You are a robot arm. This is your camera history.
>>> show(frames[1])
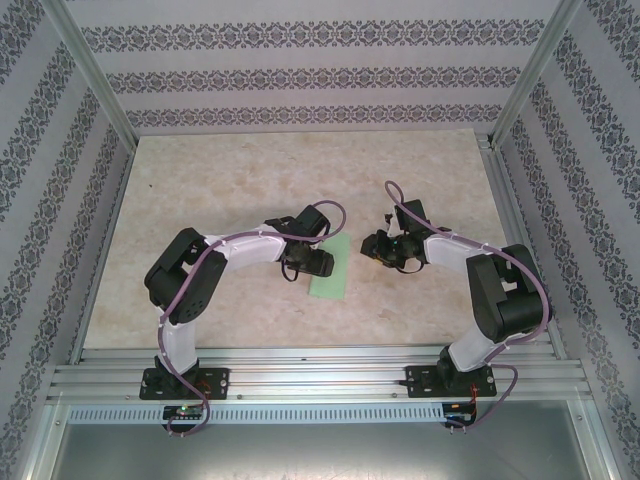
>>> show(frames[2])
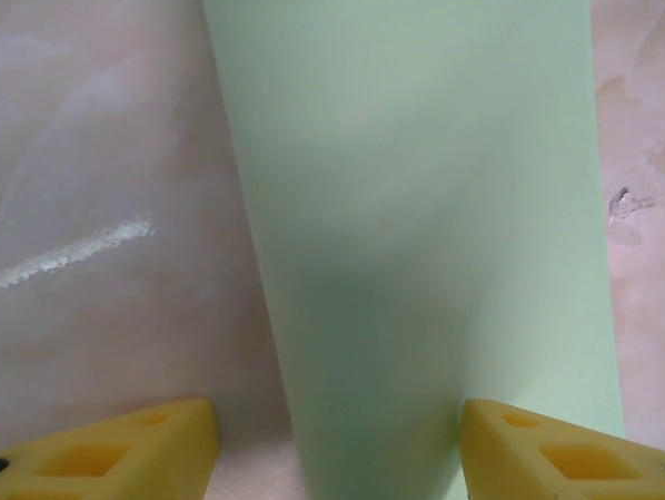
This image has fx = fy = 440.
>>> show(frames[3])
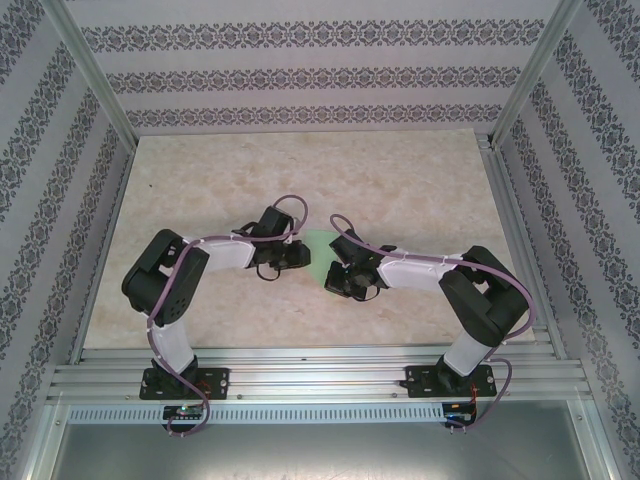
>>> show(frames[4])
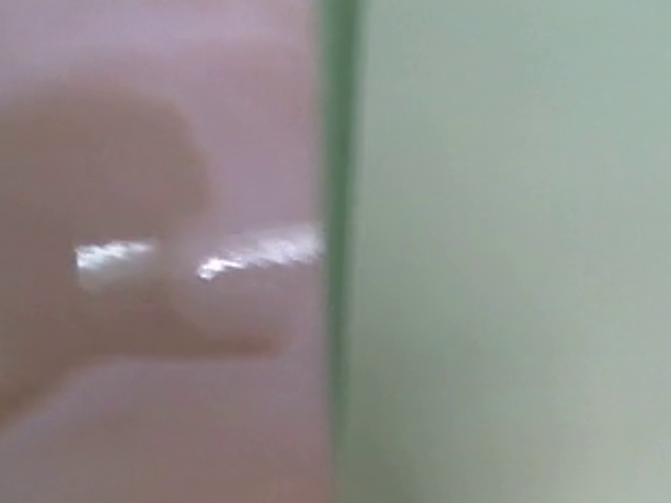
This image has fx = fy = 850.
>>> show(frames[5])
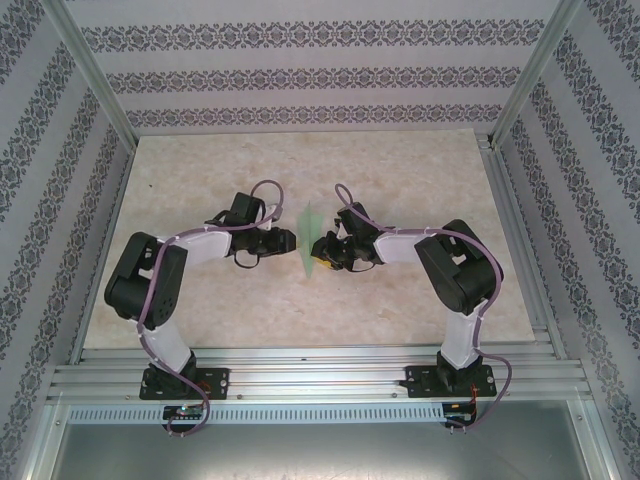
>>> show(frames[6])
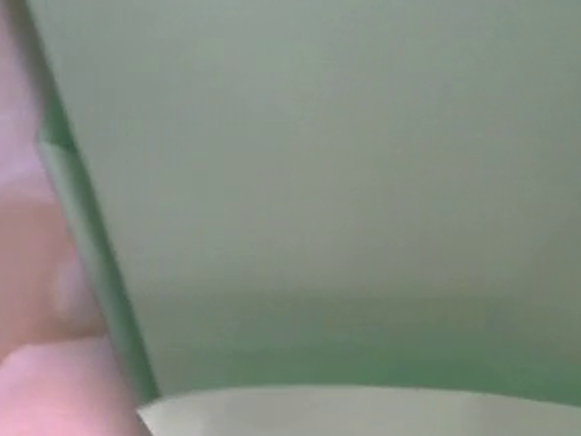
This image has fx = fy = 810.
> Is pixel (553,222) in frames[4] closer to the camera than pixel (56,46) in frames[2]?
no
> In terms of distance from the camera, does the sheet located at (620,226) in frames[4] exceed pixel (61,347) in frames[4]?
yes
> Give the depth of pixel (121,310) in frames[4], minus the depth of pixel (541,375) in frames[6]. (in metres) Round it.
-0.04 m
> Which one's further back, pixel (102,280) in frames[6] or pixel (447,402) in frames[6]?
pixel (102,280) in frames[6]
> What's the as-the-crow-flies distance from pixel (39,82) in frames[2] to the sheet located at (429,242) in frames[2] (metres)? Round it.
0.08 m
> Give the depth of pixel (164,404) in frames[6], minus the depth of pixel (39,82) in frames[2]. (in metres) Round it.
0.06 m
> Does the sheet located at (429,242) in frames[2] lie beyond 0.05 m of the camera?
yes
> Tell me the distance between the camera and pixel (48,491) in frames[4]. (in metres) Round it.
0.08 m
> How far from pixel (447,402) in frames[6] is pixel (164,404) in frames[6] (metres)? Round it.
0.05 m
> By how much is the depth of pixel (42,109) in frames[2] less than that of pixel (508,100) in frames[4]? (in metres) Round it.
0.02 m
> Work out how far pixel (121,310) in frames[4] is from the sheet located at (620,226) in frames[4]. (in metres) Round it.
0.06 m
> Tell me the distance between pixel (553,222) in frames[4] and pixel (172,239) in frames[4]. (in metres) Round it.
0.04 m
